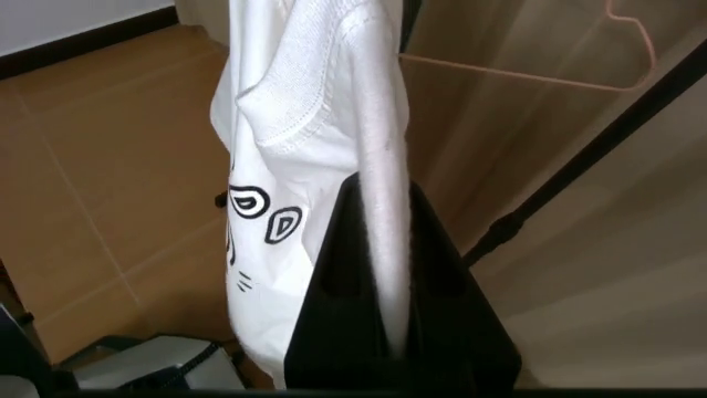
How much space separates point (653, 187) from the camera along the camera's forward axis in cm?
55.9

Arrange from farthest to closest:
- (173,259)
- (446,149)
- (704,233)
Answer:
(173,259)
(446,149)
(704,233)

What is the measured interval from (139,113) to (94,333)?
2.835ft

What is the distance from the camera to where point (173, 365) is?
0.81 metres

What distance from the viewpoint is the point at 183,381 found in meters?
0.80

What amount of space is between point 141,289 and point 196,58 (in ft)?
3.52

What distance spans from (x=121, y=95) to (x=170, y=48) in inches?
13.38

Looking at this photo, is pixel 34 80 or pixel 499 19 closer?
pixel 499 19

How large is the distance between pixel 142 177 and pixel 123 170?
0.252 ft

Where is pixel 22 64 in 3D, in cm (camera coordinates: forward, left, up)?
(142.9, 135.7, 55.2)

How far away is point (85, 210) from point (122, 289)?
336 millimetres

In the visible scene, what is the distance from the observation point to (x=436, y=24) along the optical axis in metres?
0.65

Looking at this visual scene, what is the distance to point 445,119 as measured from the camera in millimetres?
799

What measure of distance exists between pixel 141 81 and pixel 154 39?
0.878 ft

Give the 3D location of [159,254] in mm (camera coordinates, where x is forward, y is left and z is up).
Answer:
(1199, 658, -190)

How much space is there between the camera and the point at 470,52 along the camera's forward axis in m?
0.64

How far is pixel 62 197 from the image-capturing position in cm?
124.2

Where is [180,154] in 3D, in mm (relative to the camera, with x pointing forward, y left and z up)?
(1397, 682, 177)

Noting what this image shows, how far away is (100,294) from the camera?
1110 mm

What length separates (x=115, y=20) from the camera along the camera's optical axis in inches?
60.40

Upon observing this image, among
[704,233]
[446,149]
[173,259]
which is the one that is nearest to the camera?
[704,233]

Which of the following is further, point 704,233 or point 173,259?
point 173,259

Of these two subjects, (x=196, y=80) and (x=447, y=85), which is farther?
(x=196, y=80)
